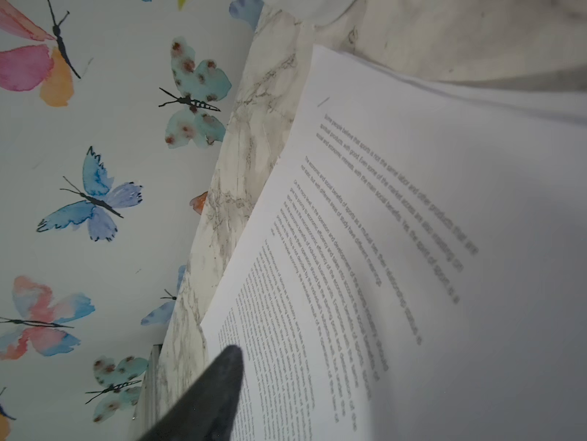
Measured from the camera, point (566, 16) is 71 mm away.
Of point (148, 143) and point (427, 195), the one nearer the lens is point (427, 195).
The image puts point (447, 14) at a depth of 107 mm.
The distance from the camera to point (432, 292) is 93 mm.
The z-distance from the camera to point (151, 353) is 556 mm.
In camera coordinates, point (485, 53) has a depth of 90 mm.
